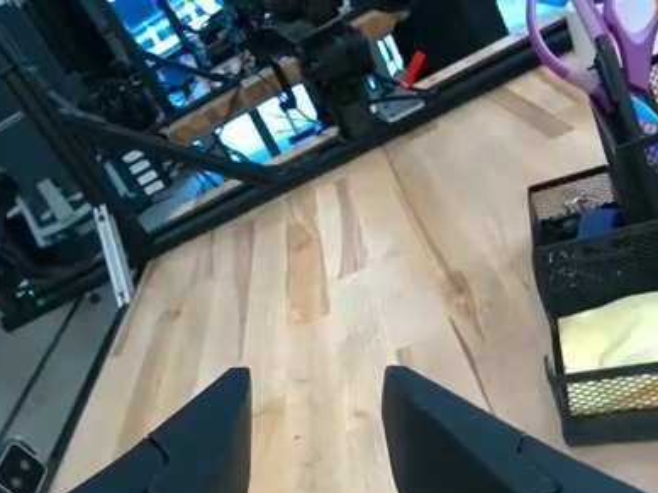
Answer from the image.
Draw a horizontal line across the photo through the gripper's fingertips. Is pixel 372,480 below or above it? Below.
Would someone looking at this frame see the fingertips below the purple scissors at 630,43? Yep.
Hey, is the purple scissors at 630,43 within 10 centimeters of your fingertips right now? Nope.
